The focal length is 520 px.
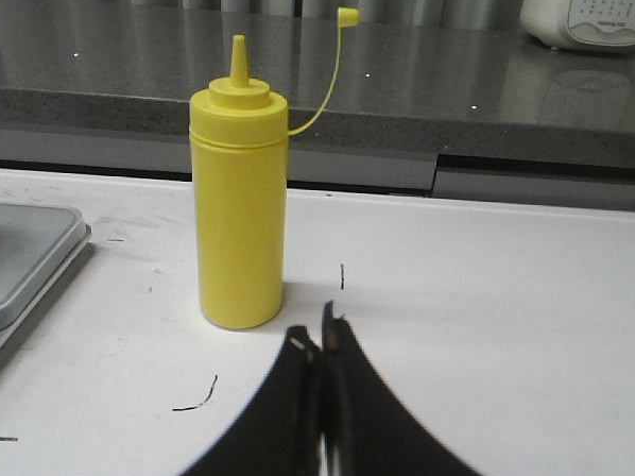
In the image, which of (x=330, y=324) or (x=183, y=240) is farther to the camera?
(x=183, y=240)

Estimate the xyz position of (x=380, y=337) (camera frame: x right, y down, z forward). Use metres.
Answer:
(0.046, 0.073, 0.388)

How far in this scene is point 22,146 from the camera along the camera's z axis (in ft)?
1.909

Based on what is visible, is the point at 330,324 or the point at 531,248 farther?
the point at 531,248

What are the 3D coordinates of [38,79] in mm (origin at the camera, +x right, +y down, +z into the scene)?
(-307, -175, 572)

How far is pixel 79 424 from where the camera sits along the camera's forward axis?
30.6cm

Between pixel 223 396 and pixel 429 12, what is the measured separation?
97.5 centimetres

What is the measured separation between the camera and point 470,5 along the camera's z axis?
109.2 centimetres

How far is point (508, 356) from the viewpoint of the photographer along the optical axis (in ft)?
1.243

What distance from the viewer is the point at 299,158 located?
58.3cm

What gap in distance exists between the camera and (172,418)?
0.314 meters

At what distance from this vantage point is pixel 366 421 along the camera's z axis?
0.076m

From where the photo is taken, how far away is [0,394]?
0.319m

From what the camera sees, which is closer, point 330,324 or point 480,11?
point 330,324

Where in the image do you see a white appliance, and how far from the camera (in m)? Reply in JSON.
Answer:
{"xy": [589, 10], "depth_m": 0.838}

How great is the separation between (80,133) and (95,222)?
12.8 centimetres

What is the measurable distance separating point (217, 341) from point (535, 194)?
406 millimetres

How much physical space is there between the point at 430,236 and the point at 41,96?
1.388ft
